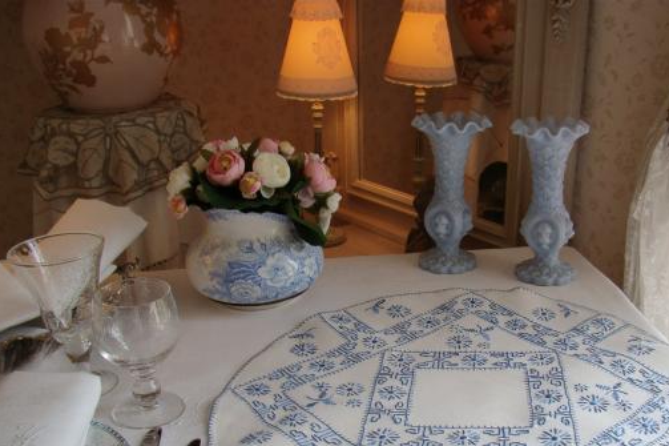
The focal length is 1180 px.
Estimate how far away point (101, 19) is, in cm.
168.7
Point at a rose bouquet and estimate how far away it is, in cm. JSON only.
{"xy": [258, 183], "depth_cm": 126.4}
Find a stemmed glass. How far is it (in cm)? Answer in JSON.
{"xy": [64, 289], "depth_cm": 114.5}
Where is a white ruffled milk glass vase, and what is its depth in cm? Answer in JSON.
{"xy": [547, 199], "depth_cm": 138.7}
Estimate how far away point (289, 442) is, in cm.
108.6
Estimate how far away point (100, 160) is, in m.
1.772
